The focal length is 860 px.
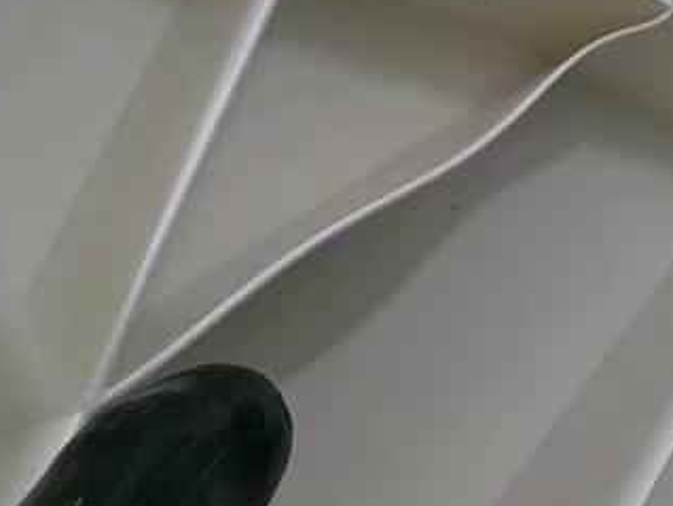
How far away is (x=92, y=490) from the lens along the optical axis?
0.068m

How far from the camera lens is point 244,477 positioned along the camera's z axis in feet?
0.280

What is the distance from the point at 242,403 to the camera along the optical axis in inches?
3.42

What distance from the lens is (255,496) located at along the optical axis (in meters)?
0.088

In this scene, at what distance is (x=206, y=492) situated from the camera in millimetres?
78

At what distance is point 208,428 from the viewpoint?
8.1cm

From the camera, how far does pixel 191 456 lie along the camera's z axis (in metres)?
0.077
